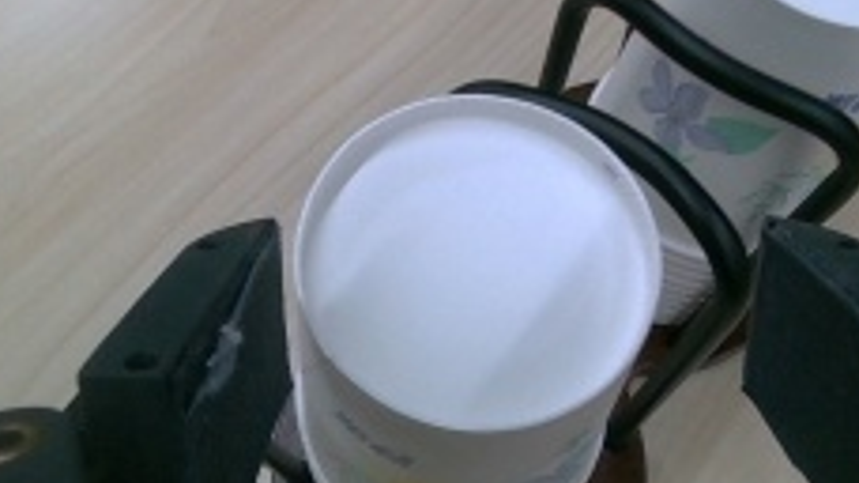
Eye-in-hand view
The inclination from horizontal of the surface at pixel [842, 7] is 9°.
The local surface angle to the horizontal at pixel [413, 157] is 5°.
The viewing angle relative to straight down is 25°.
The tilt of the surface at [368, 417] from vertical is 10°.
